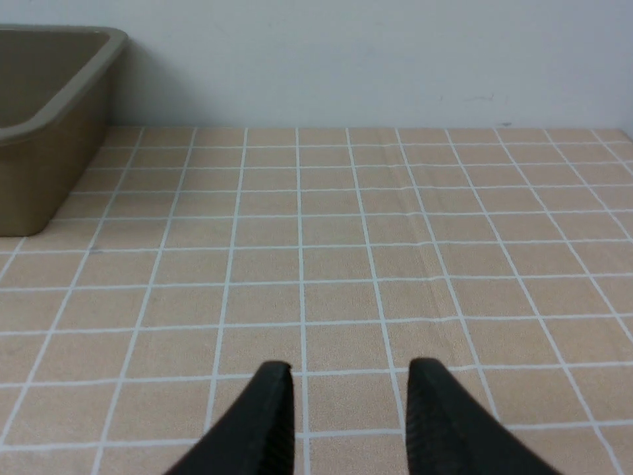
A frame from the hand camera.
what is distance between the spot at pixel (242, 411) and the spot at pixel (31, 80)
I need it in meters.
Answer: 0.531 meters
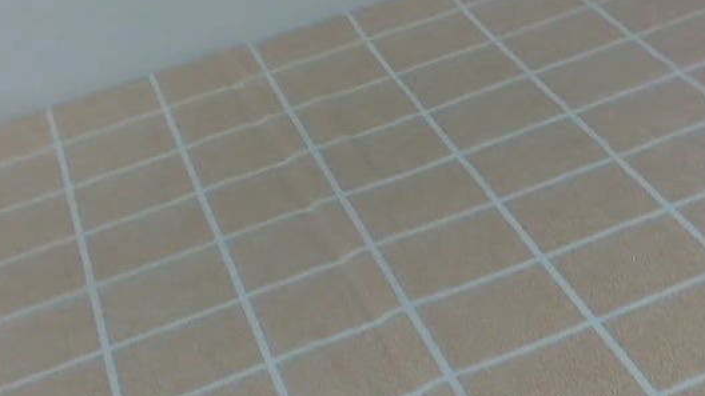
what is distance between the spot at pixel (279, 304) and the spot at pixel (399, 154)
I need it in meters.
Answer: 0.093 meters
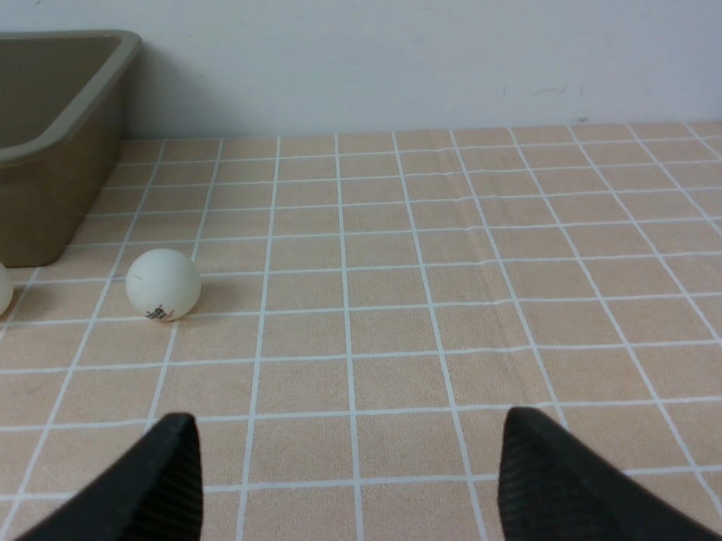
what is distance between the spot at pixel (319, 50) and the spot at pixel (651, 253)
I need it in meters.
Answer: 0.291 meters
